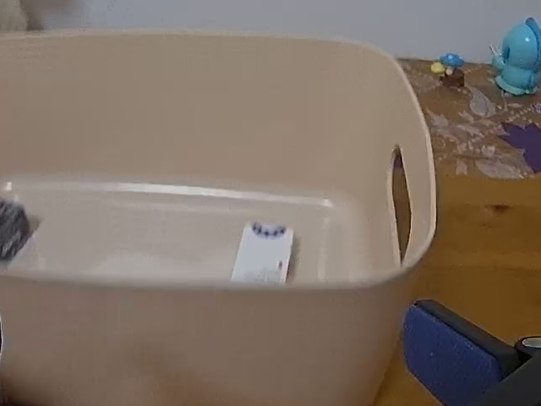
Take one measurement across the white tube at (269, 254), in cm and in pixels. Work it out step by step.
Actual span ~ 3.3 cm
Edges: (237, 250), (292, 258)
Span in pixels = sqrt((292 - 237)**2 + (258 - 250)**2) = 56 px
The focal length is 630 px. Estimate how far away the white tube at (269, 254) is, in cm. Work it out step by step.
Depth = focal length * actual span / span in pixels = 630 * 3.3 / 56 = 37.1 cm
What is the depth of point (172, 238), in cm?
39.6
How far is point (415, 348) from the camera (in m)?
0.12
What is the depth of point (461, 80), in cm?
57.5
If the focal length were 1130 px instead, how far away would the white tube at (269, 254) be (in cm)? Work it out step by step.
Depth = focal length * actual span / span in pixels = 1130 * 3.3 / 56 = 66.6 cm
